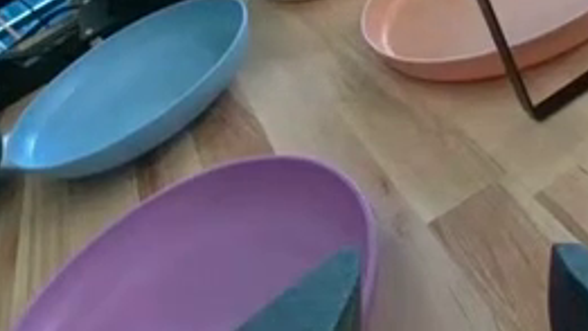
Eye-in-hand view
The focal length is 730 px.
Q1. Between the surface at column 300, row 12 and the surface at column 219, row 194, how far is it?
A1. 0.230 meters

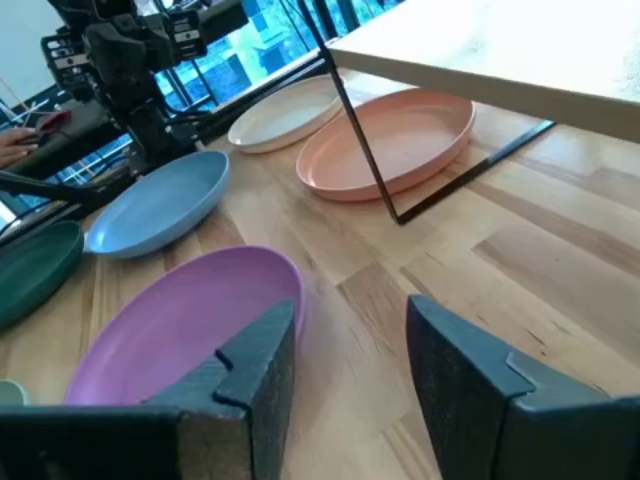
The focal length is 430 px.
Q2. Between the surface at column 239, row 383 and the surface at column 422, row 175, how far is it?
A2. 0.335 meters

